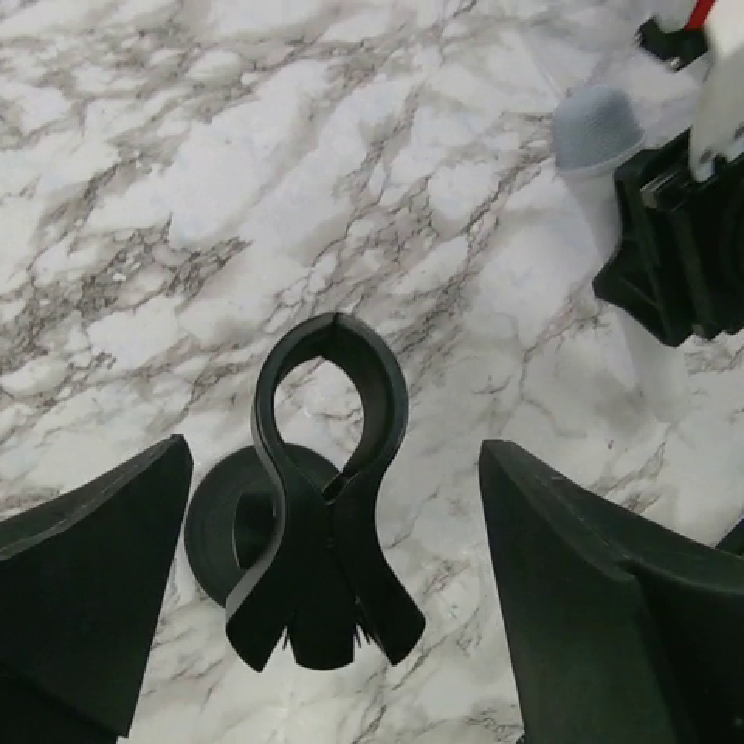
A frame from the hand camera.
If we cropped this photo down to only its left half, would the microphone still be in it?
No
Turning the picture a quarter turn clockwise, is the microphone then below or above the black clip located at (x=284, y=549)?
Below
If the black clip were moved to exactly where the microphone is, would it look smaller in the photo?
Yes
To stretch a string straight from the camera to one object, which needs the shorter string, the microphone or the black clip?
The black clip
